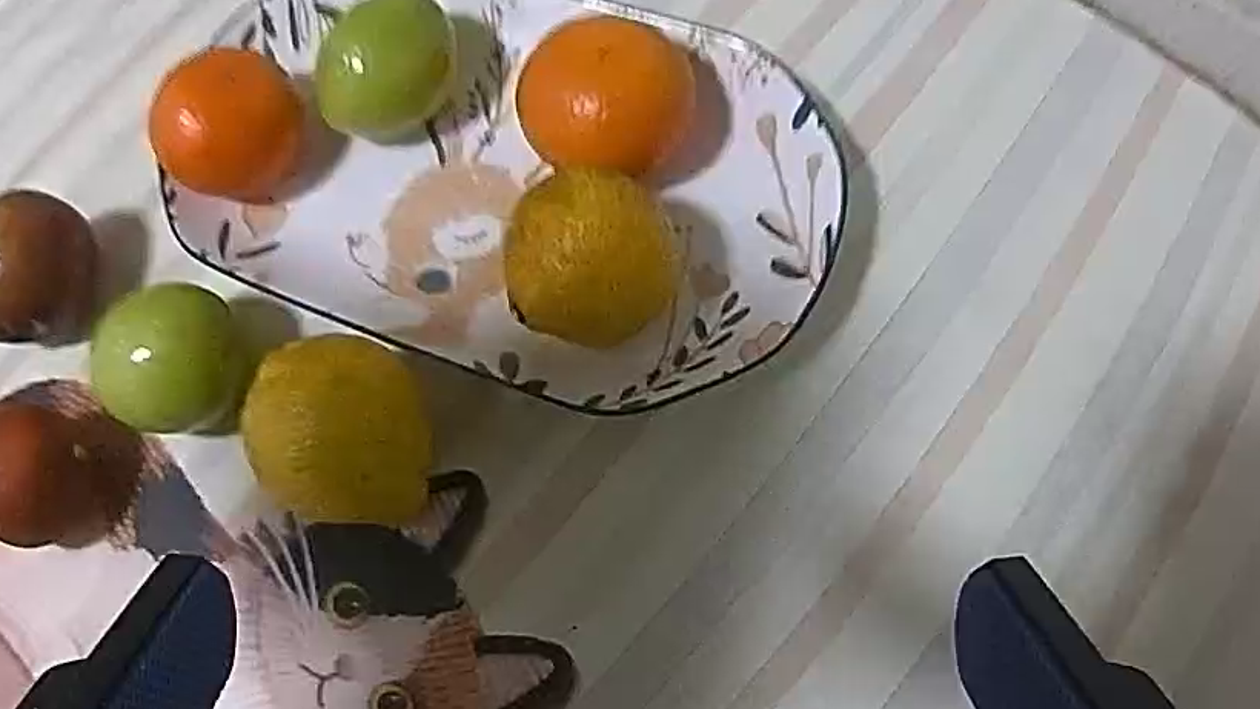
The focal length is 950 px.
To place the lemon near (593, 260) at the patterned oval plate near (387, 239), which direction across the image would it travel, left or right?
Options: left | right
left

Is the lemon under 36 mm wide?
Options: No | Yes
No

